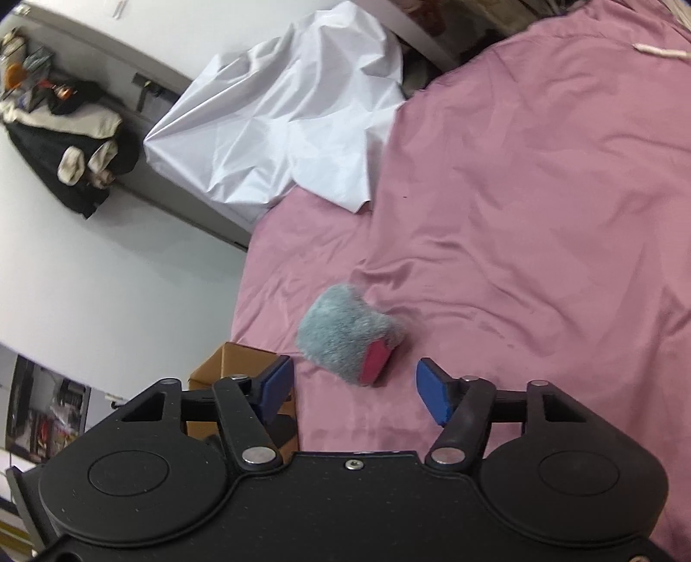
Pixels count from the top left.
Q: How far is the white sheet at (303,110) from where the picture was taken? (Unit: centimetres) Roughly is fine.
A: ~55 centimetres
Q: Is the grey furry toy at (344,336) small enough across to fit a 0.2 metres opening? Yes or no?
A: yes
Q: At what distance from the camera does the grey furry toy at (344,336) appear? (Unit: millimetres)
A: ~228 millimetres
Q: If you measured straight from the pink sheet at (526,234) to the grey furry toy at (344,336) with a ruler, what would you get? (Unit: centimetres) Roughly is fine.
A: ~15 centimetres
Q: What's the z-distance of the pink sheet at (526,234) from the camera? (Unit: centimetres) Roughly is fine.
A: ~21 centimetres
